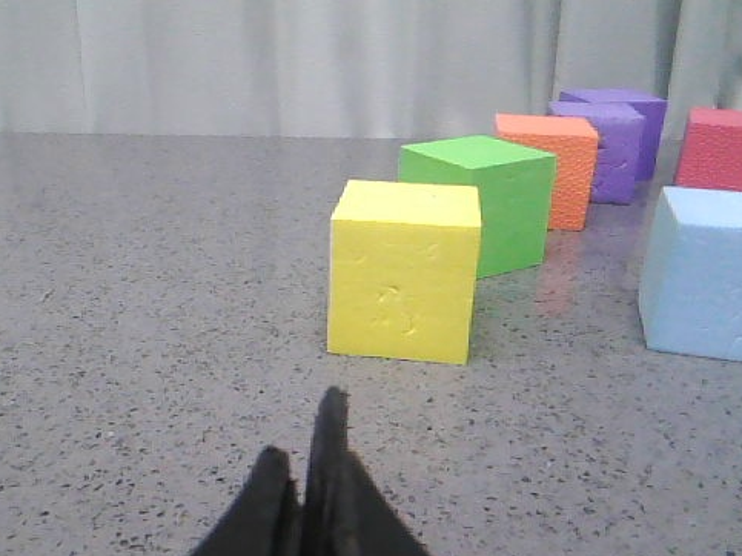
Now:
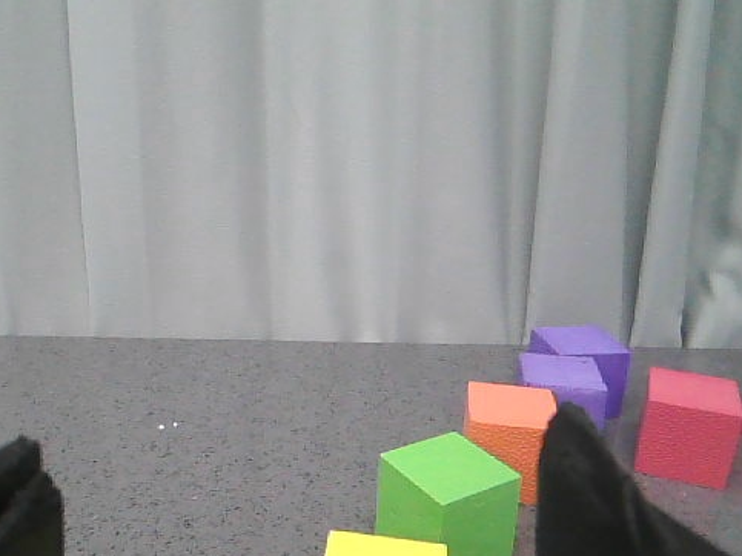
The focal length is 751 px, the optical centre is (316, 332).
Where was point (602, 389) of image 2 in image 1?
[639, 117]
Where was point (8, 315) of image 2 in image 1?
[2, 117]
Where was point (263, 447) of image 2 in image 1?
[273, 198]
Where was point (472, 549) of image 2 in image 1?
[503, 231]
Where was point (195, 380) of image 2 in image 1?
[200, 158]
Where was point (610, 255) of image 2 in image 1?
[644, 30]
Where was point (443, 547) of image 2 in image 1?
[474, 188]
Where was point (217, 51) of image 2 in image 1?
out of view
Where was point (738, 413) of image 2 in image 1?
out of view
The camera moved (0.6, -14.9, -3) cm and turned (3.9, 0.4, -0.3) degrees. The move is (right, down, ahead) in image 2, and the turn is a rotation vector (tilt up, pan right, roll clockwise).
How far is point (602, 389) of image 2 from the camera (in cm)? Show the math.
Same point in image 1: (639, 117)
Lens distortion: small
Corrected for the turn = (639, 117) rotated by (-3.9, -0.4, 0.3) degrees = (628, 174)
Parallax in y = 174 - 389 = -215 px
Pixels from centre = 174 - 332 = -158 px
Depth = (focal length × move down - pixels from centre × move ahead) / parallax = (751 × (-14.9) - (-158) × (-3)) / (-215) = (-11189.9 - 474) / (-215) = -11663.9 / (-215) = 54.3 cm
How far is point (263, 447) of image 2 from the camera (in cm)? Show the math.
Same point in image 1: (273, 198)
Lens distortion: small
Corrected for the turn = (273, 198) rotated by (-3.9, -0.4, 0.3) degrees = (269, 250)
Parallax in y = 250 - 447 = -197 px
Pixels from centre = 250 - 332 = -82 px
Depth = (focal length × move down - pixels from centre × move ahead) / parallax = (751 × (-14.9) - (-82) × (-3)) / (-197) = (-11189.9 - 246) / (-197) = -11435.9 / (-197) = 58.1 cm
